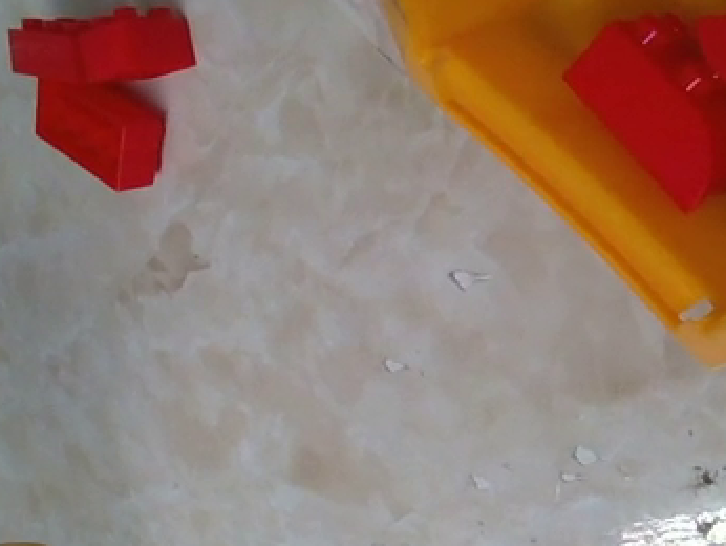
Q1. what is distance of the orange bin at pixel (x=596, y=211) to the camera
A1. Relative to the camera, the orange bin at pixel (x=596, y=211) sits at a depth of 20.4 centimetres.

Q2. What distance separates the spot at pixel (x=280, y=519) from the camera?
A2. In camera coordinates, the spot at pixel (x=280, y=519) has a depth of 39.1 centimetres.

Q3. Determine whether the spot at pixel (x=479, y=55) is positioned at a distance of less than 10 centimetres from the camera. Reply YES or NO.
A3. NO

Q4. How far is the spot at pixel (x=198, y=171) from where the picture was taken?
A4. The spot at pixel (x=198, y=171) is at a depth of 36.6 centimetres.

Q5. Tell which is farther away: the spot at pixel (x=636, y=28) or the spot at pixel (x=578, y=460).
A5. Between the spot at pixel (x=636, y=28) and the spot at pixel (x=578, y=460), the one lying at greater depth is the spot at pixel (x=578, y=460).

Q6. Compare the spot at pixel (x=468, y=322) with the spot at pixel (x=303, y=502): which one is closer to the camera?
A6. When the spot at pixel (x=468, y=322) and the spot at pixel (x=303, y=502) are compared by distance to the camera, the closer is the spot at pixel (x=468, y=322).

